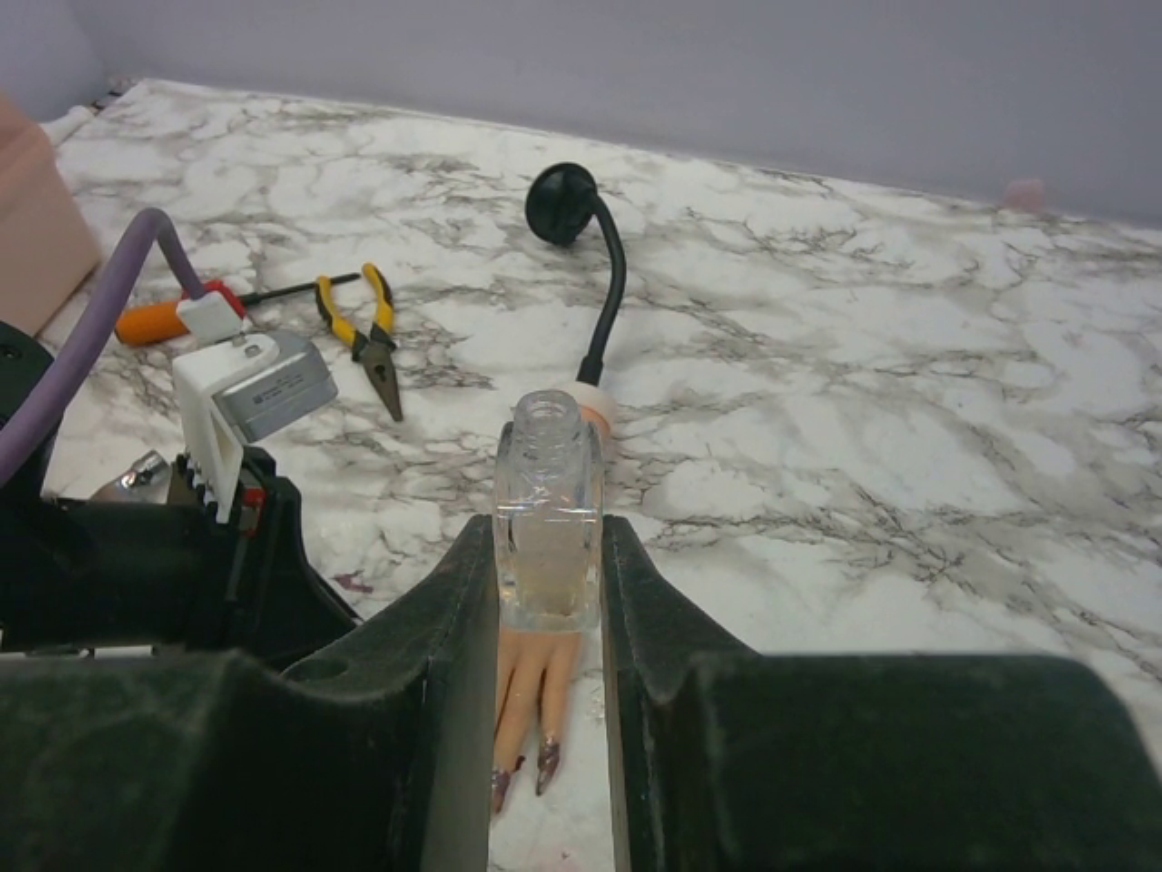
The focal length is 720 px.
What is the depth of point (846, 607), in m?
0.420
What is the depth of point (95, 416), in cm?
51.1
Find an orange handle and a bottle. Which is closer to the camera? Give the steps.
Orange handle: at (142, 326), depth ≈ 53.6 cm
Bottle: at (551, 471), depth ≈ 13.1 cm
Comparison: 13.1 < 53.6
Closer: bottle
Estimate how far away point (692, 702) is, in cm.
4.2
